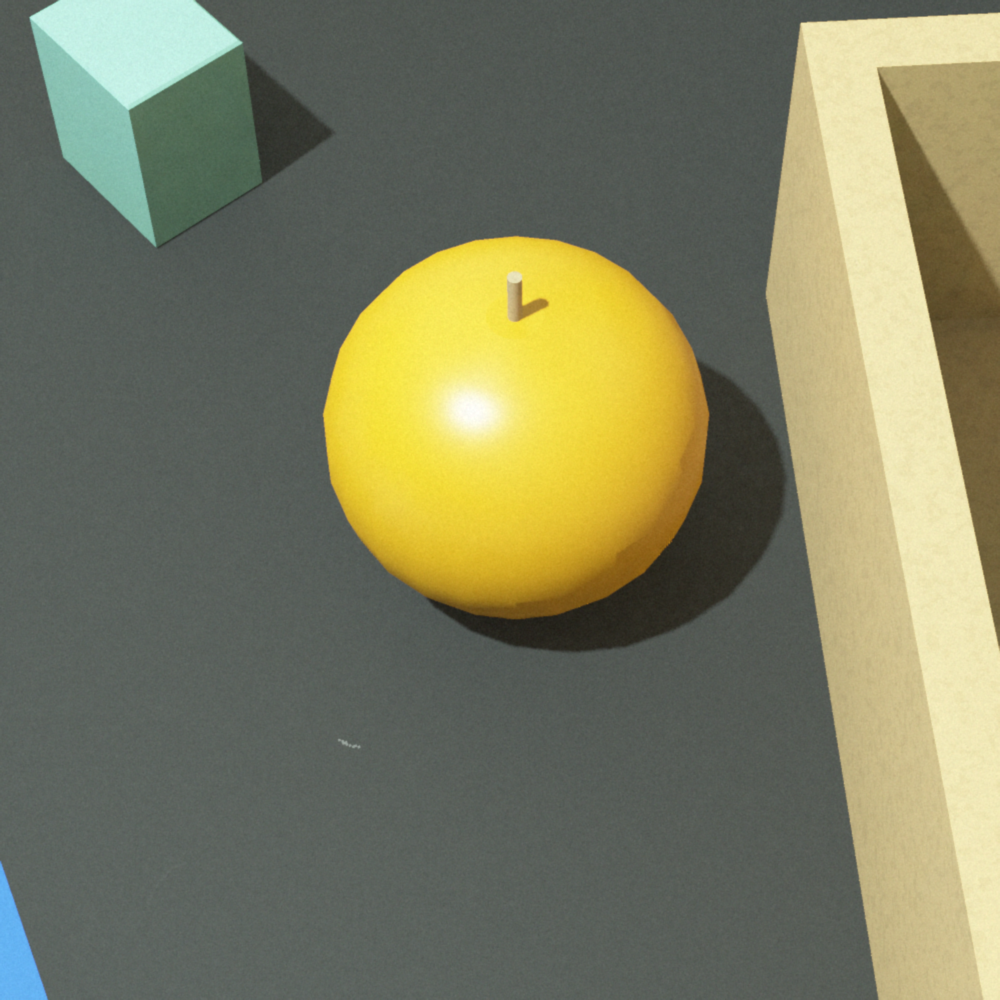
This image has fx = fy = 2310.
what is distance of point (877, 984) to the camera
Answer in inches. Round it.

Approximately 15 in.

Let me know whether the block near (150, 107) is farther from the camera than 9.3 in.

Yes.

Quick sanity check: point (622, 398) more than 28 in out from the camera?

No.

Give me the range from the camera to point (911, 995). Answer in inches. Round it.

Approximately 14 in.

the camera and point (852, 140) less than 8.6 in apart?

No.

